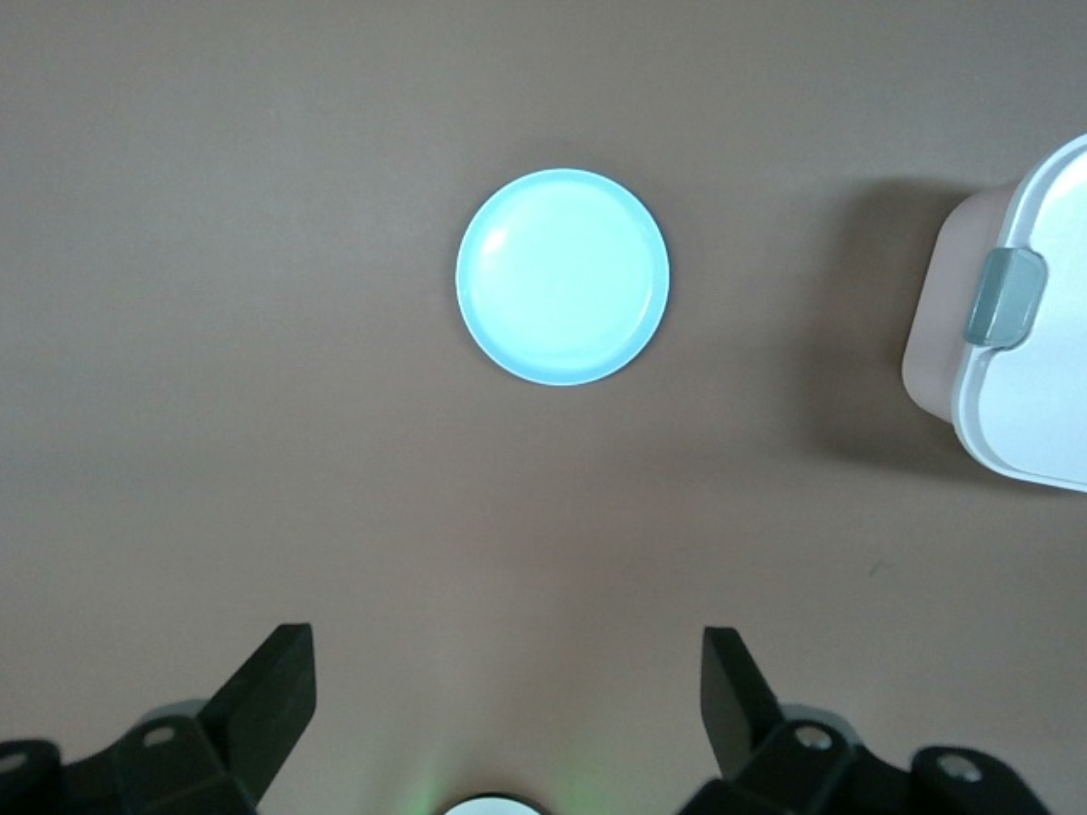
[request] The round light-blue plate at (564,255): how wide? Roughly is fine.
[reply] 7 in
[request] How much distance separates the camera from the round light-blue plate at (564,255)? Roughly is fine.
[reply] 23 in
